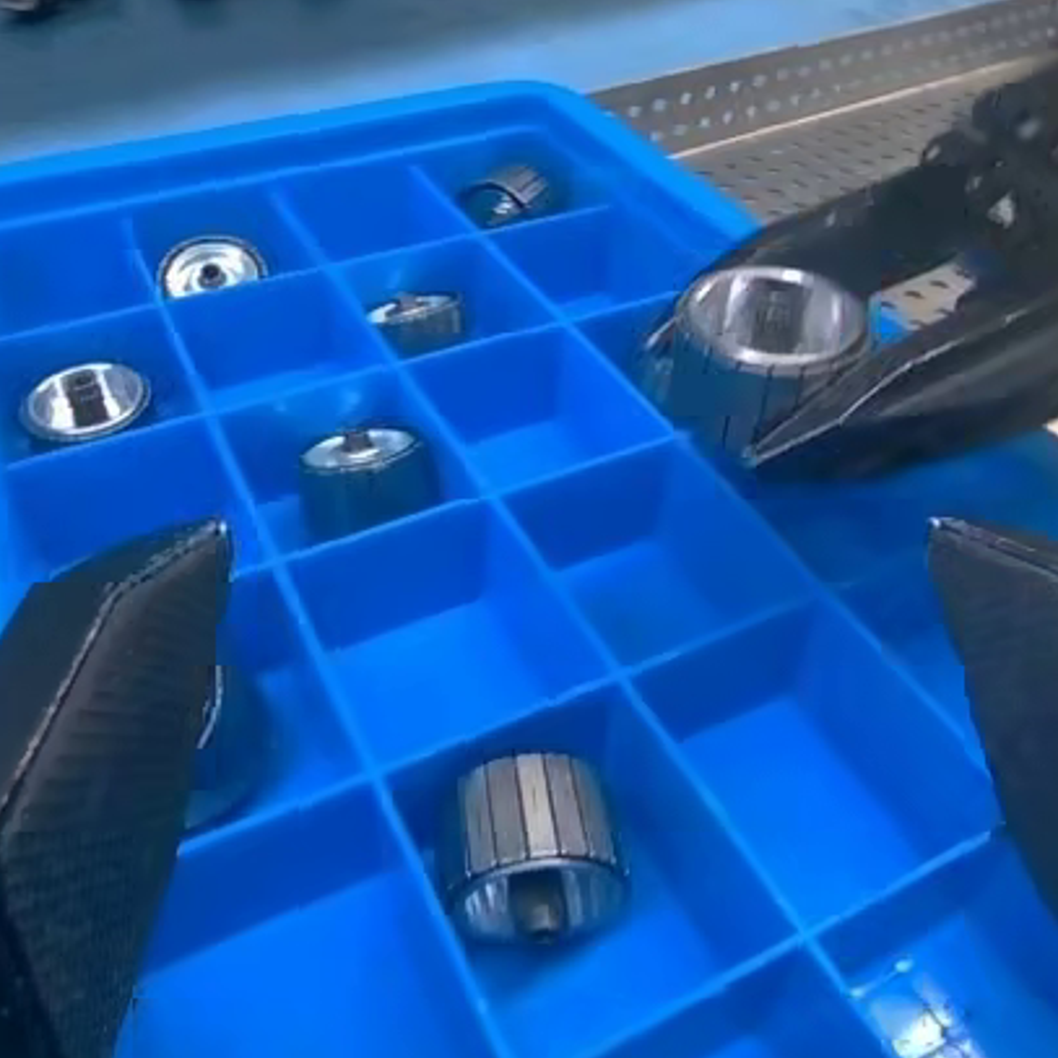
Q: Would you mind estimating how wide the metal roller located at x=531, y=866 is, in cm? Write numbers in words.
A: three centimetres
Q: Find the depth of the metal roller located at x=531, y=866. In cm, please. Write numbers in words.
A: eighteen centimetres
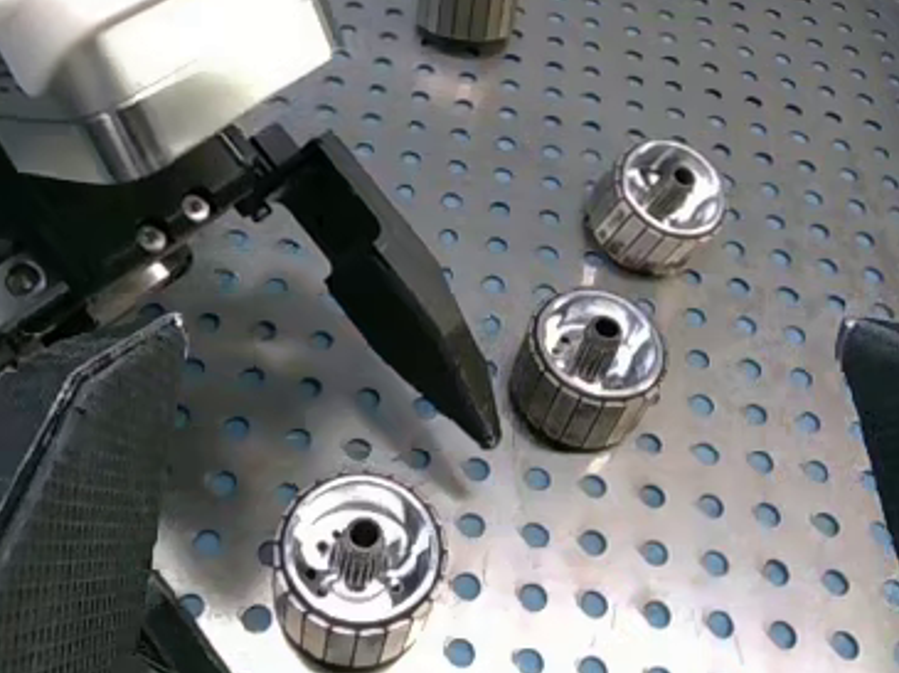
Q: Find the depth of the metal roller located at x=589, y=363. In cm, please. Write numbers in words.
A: twenty-three centimetres
